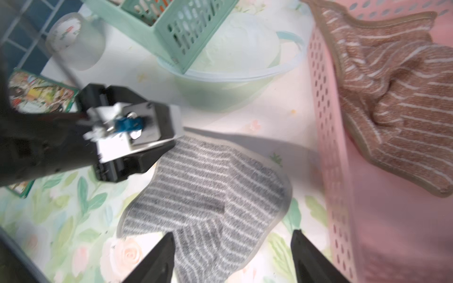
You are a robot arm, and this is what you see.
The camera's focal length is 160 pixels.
fingertip distance (the brown striped cloth at (392, 97)): 9 inches
